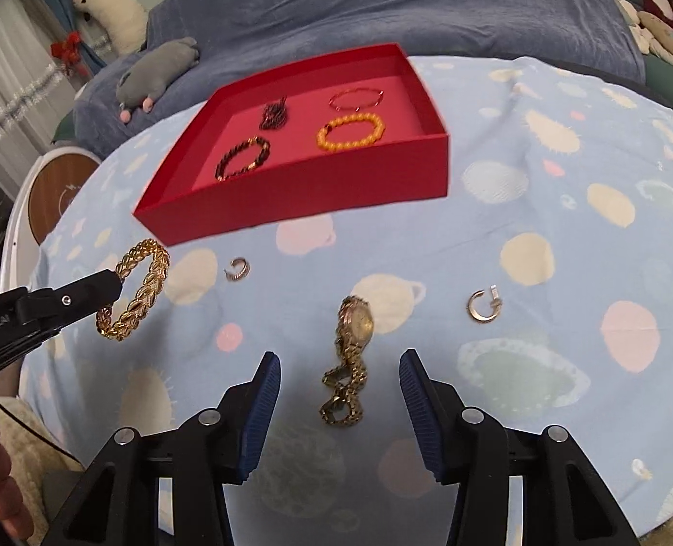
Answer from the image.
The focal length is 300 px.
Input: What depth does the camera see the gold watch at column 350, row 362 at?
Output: 14.2cm.
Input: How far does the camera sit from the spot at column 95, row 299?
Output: It's about 11.8cm away.
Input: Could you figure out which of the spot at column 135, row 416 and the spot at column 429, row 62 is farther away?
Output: The spot at column 429, row 62, it's more distant.
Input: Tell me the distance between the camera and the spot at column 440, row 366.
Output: Looks like 13.4cm.
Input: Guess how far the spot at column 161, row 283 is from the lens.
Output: Roughly 11.7cm from the viewpoint.
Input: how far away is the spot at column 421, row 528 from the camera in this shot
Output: 9.3cm.
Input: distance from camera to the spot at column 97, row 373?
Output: Approximately 18.7cm.
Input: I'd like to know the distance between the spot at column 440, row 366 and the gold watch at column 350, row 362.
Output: My estimate is 4.4cm.
